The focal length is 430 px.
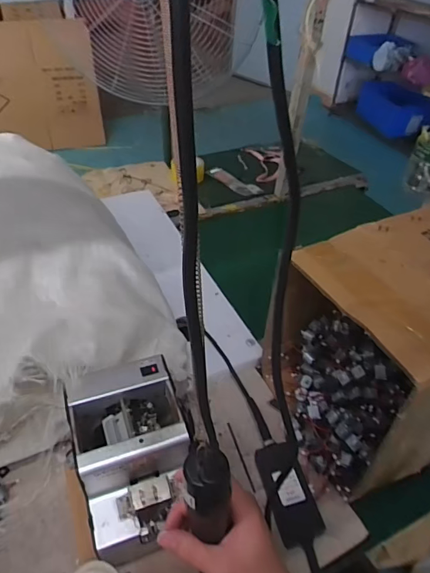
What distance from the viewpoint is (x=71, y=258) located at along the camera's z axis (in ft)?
2.125

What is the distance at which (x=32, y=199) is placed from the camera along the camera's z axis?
669 mm

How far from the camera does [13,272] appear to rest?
601 millimetres

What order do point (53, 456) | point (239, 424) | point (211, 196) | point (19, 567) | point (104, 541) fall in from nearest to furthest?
1. point (104, 541)
2. point (19, 567)
3. point (53, 456)
4. point (239, 424)
5. point (211, 196)

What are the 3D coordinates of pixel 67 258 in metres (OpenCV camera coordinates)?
(-0.222, -0.043, 0.645)

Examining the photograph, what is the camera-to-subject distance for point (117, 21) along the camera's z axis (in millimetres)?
1409

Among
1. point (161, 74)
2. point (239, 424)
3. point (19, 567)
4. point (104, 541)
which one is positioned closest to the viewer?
point (104, 541)

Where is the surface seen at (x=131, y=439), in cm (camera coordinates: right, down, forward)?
(-9.2, 16.9, 47.5)

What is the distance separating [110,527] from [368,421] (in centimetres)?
35.4

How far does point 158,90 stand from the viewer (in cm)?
151.0

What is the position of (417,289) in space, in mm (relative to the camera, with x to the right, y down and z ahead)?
(233, 3, 492)

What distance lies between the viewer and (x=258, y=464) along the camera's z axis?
59.4cm

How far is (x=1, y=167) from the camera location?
2.282ft

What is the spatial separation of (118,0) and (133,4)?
5.4 centimetres

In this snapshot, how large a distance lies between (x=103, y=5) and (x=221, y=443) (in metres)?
1.433

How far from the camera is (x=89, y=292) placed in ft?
2.073

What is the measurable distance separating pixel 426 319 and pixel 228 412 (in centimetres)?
33.4

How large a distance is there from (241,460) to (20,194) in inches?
20.56

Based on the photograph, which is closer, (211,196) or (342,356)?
(342,356)

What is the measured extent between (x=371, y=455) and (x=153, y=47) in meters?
1.390

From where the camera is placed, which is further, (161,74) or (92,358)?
(161,74)

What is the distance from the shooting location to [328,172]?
1.322 metres

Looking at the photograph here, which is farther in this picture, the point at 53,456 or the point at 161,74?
the point at 161,74
